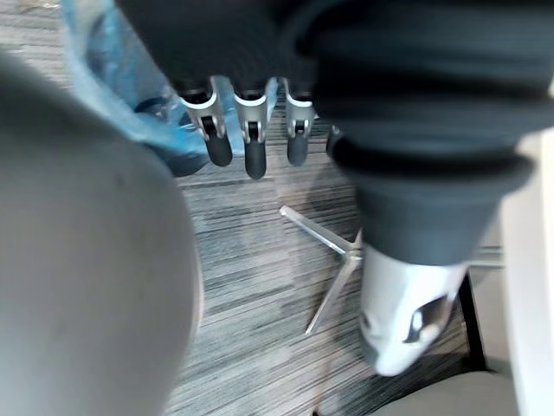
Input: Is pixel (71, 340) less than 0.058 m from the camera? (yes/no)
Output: no
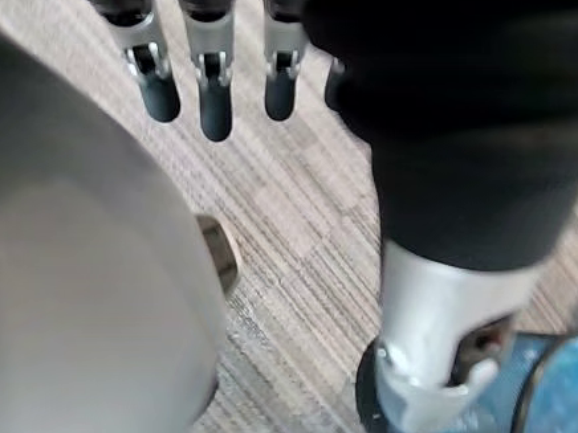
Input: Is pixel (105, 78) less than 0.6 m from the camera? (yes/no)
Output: yes
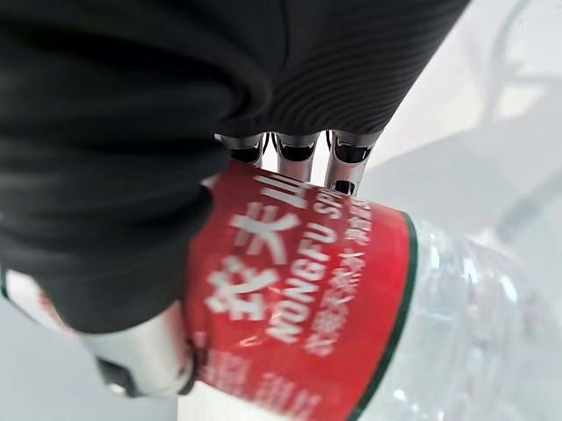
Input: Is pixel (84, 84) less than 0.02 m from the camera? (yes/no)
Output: no
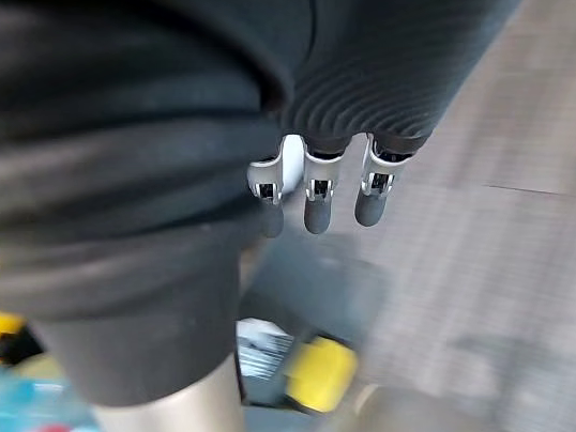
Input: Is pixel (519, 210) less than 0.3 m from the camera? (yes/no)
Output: no
